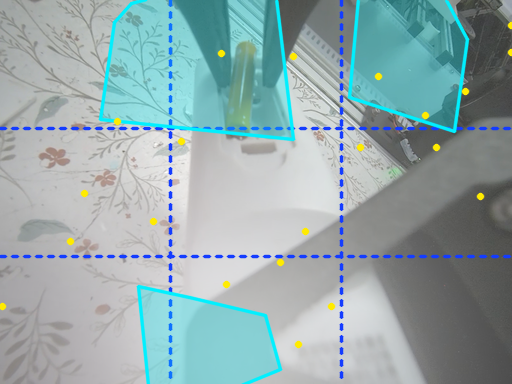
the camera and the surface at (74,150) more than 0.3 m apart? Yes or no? No.
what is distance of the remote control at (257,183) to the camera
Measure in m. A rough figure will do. 0.06 m.
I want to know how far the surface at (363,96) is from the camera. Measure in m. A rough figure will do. 0.37 m.
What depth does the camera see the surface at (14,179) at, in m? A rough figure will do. 0.14 m.
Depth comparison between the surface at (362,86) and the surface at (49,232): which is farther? The surface at (362,86).
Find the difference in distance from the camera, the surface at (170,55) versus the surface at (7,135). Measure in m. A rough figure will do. 0.09 m.
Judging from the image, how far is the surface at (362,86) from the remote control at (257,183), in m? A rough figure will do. 0.41 m.
